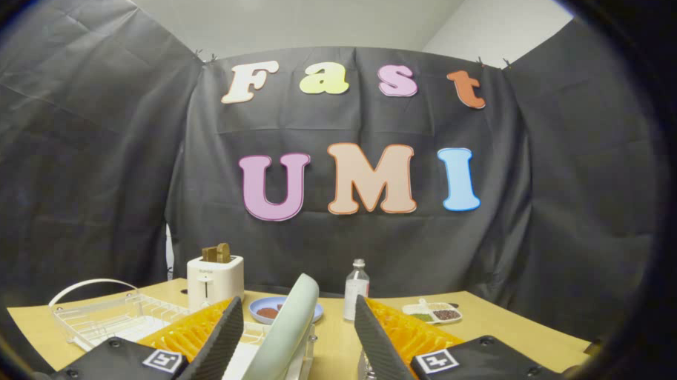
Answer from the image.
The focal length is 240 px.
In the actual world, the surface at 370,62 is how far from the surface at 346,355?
135.8 centimetres
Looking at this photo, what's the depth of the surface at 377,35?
171.9 centimetres
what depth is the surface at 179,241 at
87.0 centimetres
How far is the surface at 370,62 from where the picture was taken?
109.8 centimetres
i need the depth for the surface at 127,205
65.5 centimetres
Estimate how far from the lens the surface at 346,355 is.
37.5 centimetres
